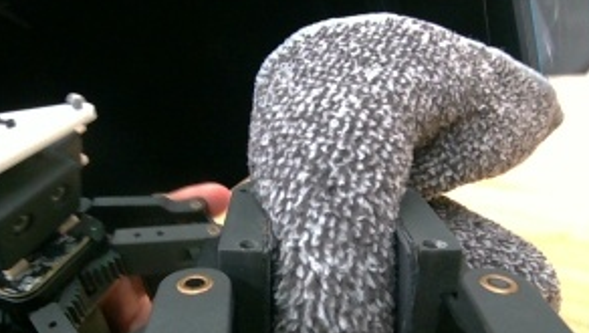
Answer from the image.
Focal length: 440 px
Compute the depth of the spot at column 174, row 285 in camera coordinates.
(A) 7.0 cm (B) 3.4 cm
A
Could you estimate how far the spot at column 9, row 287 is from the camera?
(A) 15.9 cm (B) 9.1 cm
A
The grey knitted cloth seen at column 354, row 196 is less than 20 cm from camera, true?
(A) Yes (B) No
A
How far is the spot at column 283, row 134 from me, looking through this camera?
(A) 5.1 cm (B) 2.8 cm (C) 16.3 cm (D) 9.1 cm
D
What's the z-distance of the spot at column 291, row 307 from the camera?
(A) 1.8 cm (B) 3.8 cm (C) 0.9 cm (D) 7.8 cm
D
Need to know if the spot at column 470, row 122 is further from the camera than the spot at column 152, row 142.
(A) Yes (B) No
B
